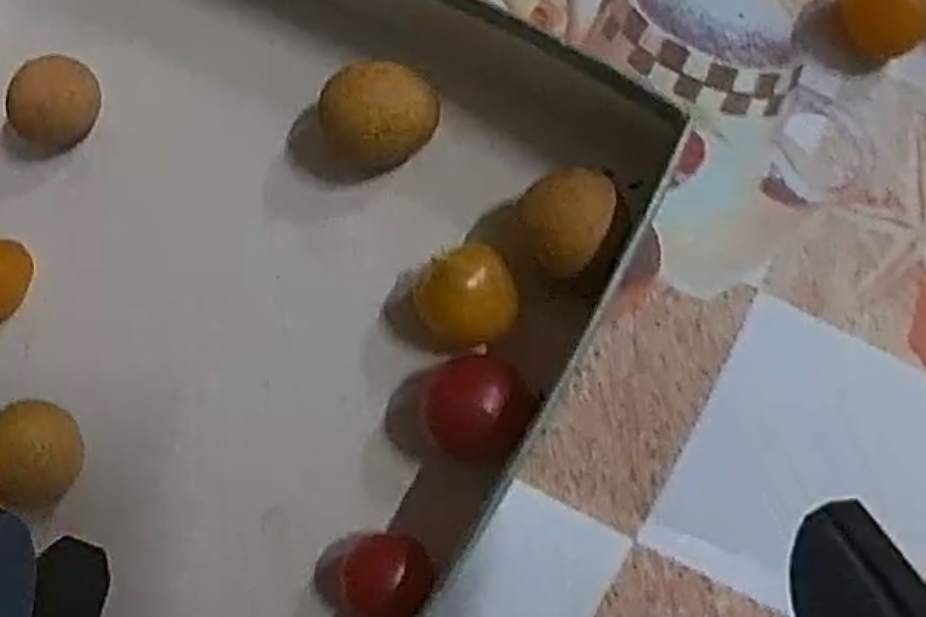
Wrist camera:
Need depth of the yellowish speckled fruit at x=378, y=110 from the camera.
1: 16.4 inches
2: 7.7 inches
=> 2
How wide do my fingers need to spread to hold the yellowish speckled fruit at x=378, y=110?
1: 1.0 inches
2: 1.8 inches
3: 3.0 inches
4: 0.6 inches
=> 1
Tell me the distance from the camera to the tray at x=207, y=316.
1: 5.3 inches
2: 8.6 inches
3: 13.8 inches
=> 2
